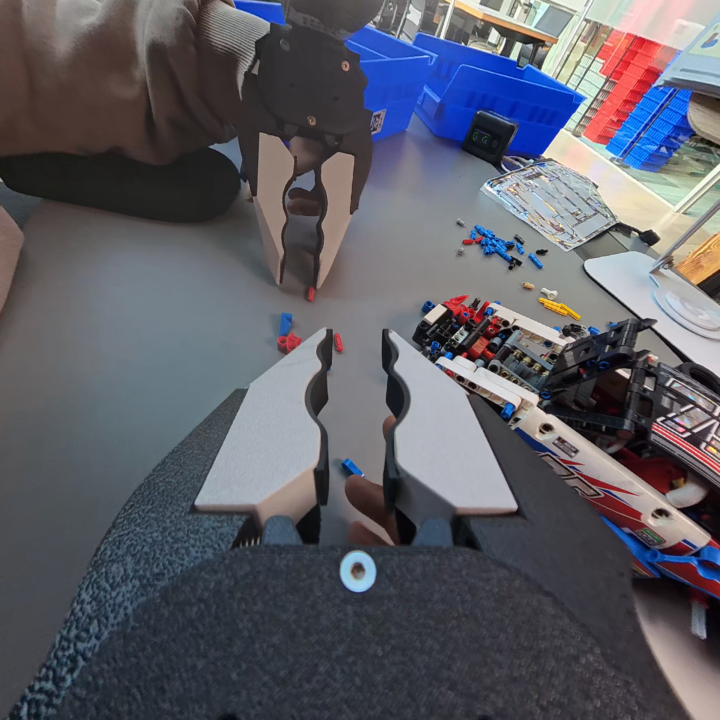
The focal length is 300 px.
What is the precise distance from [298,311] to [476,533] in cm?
20.8

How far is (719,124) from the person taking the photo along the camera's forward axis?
29.5 centimetres

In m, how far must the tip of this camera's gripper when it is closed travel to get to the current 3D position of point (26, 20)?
0.301

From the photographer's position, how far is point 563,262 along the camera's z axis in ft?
1.257

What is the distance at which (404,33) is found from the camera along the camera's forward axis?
9.121ft

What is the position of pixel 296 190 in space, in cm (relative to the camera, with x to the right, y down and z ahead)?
(-5.7, -15.2, 27.1)

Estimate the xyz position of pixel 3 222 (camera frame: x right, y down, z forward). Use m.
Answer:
(-0.244, -0.095, 0.207)

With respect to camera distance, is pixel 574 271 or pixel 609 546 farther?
pixel 574 271

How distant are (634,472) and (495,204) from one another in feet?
1.326

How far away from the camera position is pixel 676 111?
11.238ft

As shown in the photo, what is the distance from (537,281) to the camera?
343 mm

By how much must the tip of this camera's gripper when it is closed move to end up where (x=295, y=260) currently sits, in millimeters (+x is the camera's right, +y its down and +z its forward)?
(-59, -77, 124)

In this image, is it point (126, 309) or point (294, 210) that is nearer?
point (126, 309)

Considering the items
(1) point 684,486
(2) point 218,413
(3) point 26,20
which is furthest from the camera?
(3) point 26,20

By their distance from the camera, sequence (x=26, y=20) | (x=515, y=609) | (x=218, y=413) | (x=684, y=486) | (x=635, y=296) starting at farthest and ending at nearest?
(x=635, y=296) > (x=26, y=20) > (x=684, y=486) > (x=218, y=413) > (x=515, y=609)

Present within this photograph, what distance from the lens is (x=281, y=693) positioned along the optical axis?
0.038m

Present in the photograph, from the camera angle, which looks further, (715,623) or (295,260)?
(295,260)

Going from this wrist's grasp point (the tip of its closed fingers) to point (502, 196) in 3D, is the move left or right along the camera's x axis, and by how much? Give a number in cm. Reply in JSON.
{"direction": "right", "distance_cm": 21.1}

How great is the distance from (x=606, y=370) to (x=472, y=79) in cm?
58.2

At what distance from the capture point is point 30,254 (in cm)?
21.8

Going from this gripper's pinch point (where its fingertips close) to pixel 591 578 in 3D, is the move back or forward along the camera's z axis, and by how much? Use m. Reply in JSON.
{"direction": "back", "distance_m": 0.100}

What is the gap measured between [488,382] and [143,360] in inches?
8.47

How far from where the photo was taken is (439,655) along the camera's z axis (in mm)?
41

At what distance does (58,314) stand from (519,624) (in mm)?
274

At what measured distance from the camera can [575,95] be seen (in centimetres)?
56.2

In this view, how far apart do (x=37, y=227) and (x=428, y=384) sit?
1.061 ft

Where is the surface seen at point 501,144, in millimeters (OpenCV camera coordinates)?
(243, -370, 519)
